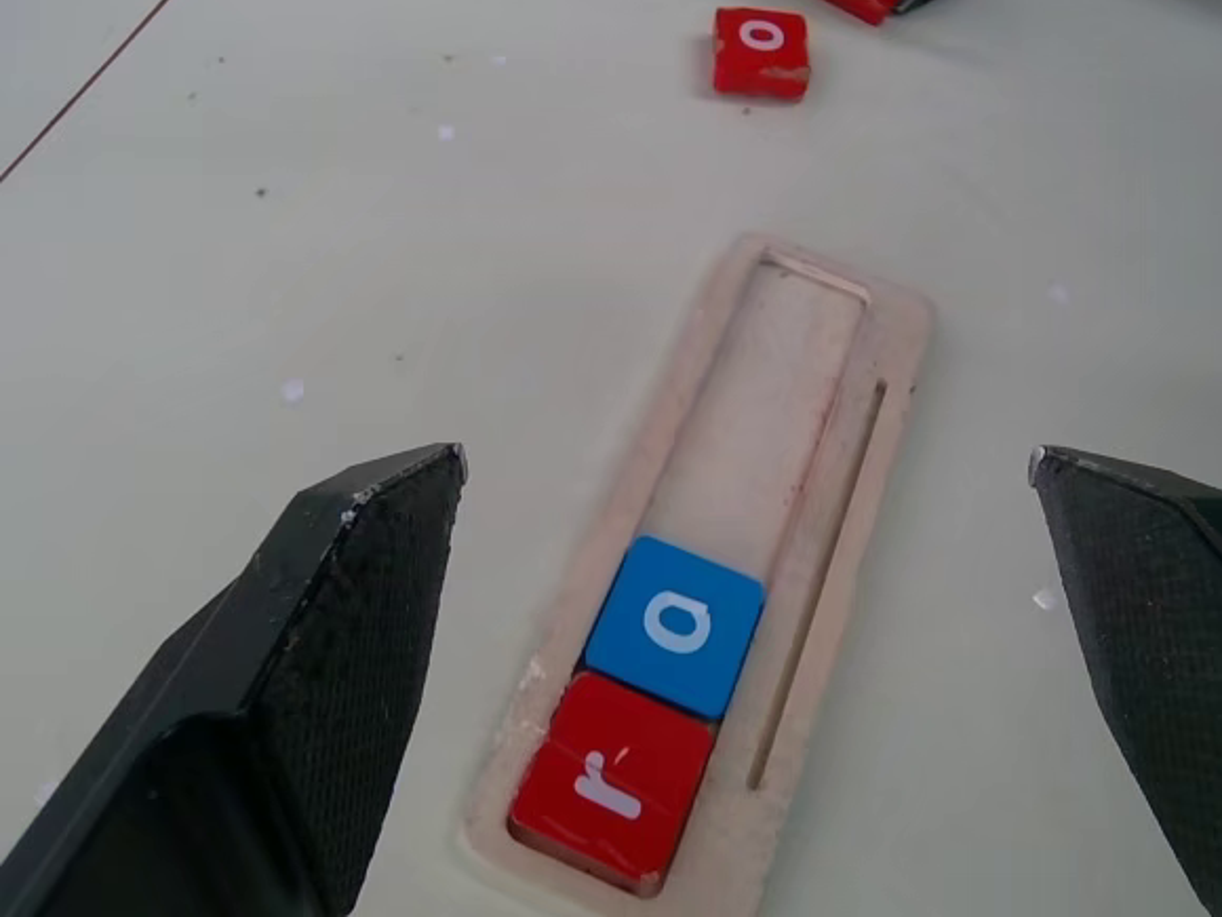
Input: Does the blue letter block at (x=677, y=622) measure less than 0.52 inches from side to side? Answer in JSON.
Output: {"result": false}
